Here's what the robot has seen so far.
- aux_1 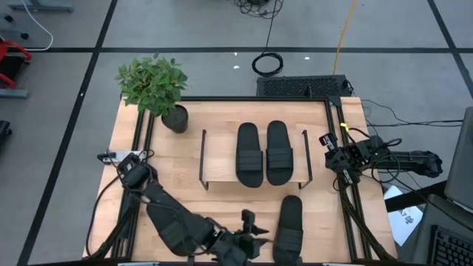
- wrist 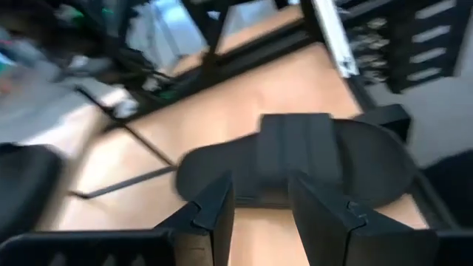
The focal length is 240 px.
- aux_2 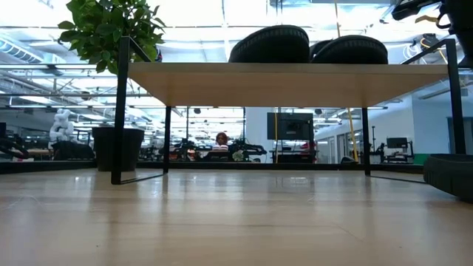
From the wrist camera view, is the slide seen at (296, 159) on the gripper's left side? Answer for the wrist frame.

no

